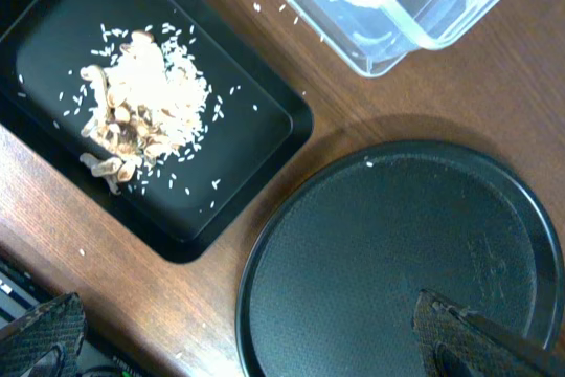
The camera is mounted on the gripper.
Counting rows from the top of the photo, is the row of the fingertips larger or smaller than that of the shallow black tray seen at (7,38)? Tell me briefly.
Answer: The row number is larger for the fingertips.
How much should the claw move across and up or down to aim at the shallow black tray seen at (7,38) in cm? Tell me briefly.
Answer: Go 22.0 centimetres left and 6.1 centimetres up.
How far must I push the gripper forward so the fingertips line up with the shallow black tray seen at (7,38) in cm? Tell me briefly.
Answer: Looks like 26.0 centimetres.
